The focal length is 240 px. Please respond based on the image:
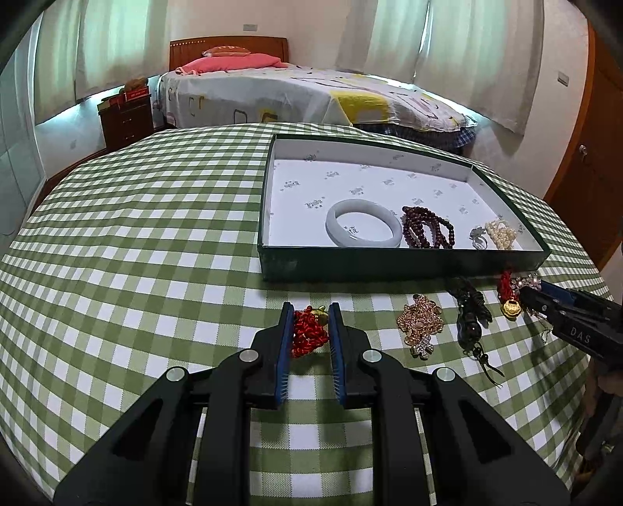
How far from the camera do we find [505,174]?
123.7 cm

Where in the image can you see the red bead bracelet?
[307,335]

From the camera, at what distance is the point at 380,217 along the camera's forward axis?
0.226m

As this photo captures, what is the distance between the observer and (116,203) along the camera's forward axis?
21.2cm

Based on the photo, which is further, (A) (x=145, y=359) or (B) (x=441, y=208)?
(B) (x=441, y=208)

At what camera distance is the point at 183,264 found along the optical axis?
0.165 m

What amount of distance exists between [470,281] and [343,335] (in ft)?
0.540

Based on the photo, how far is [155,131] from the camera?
164.2 centimetres

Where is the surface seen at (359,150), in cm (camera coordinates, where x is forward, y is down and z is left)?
(30.6, -13.9, -6.6)

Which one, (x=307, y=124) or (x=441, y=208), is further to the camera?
(x=307, y=124)

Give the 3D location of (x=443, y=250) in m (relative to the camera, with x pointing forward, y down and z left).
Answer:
(0.151, -0.001, -0.092)

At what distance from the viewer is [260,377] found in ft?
0.217

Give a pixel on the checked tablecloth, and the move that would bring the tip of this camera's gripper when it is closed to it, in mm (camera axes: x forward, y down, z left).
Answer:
(136, 248), offset (38, -37, 152)

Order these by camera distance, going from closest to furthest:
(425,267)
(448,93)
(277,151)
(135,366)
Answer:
(135,366), (425,267), (277,151), (448,93)

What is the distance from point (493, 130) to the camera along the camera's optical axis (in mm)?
1161

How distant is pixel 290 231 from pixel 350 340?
0.427 ft

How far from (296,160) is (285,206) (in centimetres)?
10.9

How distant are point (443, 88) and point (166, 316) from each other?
1.919 m

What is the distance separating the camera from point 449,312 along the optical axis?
0.520ft

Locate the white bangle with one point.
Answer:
(364, 227)
